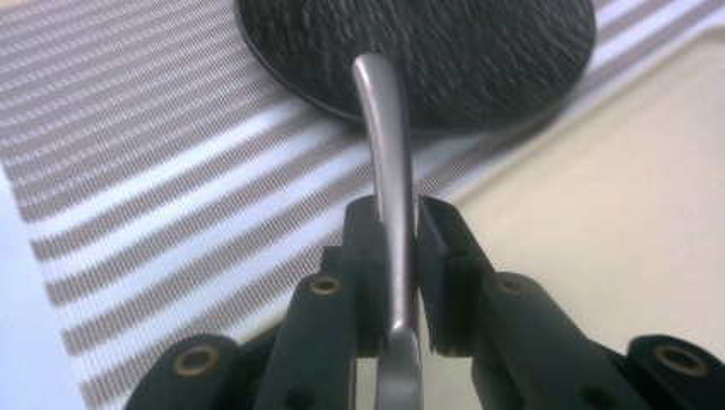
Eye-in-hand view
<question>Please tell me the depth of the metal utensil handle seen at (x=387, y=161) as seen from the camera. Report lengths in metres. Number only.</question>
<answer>0.106</answer>
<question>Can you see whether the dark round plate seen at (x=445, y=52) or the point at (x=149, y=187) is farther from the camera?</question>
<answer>dark round plate seen at (x=445, y=52)</answer>
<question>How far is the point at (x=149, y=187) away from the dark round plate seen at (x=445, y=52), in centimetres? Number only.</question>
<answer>17.4</answer>
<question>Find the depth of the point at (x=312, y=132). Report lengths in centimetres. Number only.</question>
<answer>19.8</answer>
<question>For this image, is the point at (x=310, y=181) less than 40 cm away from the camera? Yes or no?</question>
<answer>Yes</answer>
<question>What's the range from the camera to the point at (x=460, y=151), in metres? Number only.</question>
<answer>0.197</answer>
